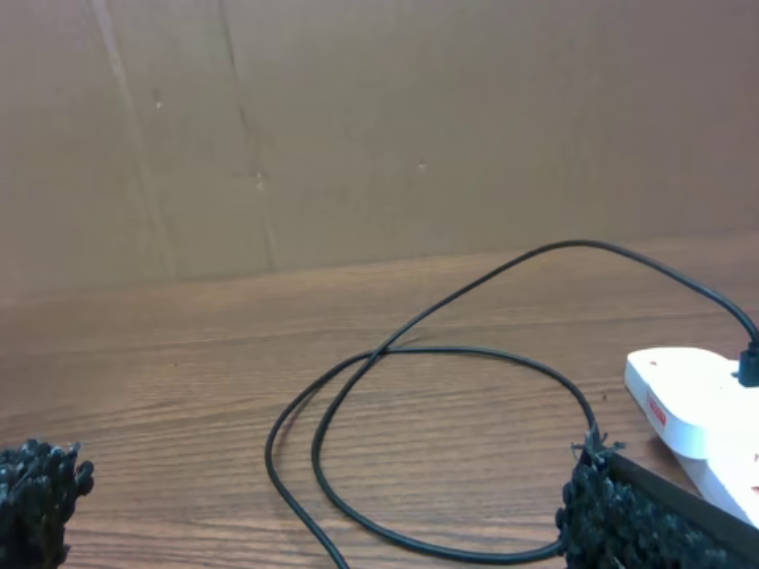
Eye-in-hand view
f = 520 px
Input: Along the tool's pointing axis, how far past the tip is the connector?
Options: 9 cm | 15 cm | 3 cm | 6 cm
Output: 15 cm
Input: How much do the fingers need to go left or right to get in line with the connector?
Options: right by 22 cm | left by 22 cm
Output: right by 22 cm
